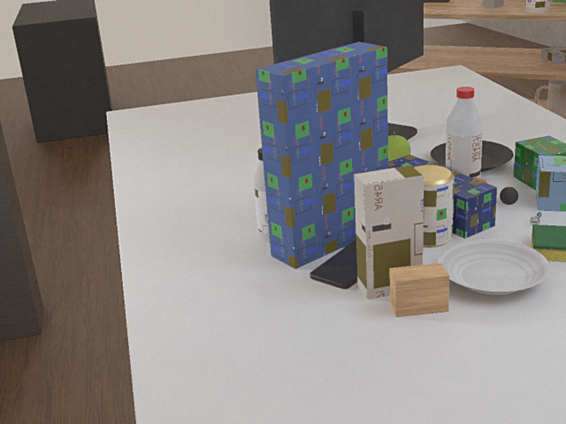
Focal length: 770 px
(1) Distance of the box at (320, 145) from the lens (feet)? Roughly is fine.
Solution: Somewhere near 4 feet.
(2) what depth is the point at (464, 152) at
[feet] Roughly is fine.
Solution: 4 feet, roughly.
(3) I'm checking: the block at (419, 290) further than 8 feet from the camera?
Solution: No.
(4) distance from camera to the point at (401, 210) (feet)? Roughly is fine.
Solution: It's about 3 feet away.
